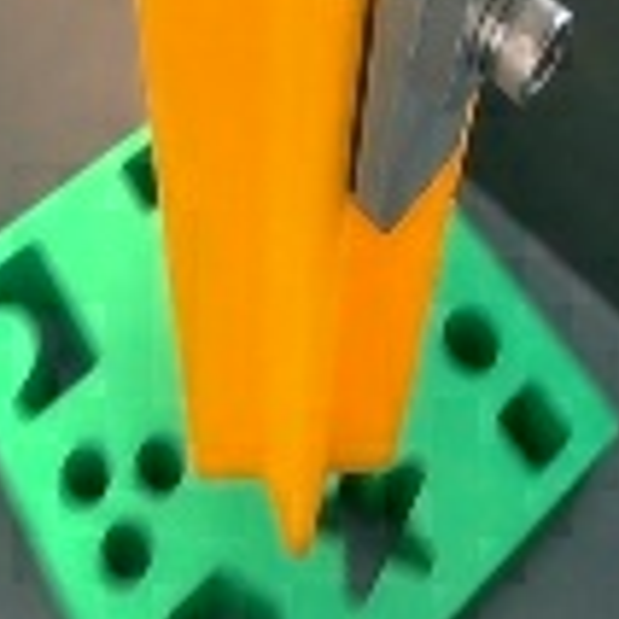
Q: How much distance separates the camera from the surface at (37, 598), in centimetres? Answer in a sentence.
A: The camera is separated from the surface at (37, 598) by 41.8 centimetres.
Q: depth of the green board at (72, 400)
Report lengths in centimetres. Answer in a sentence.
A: The camera is separated from the green board at (72, 400) by 40.2 centimetres.
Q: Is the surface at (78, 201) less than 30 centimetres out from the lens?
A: no
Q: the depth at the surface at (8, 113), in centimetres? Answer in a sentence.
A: Seen from the camera, the surface at (8, 113) lies at a depth of 51.8 centimetres.
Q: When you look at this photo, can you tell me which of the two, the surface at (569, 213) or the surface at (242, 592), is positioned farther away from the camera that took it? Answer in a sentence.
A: Given the surface at (569, 213) and the surface at (242, 592), the farther one from the lens is the surface at (569, 213).
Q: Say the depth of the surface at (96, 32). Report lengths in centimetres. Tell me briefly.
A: The depth of the surface at (96, 32) is 54.5 centimetres.
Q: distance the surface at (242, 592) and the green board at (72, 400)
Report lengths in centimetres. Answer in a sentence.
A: The green board at (72, 400) lies at a distance from the surface at (242, 592) of about 9.7 centimetres.
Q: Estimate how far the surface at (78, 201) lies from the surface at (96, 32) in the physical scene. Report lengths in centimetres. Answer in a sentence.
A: Measured in 3D, the distance from the surface at (96, 32) to the surface at (78, 201) is 14.0 centimetres.
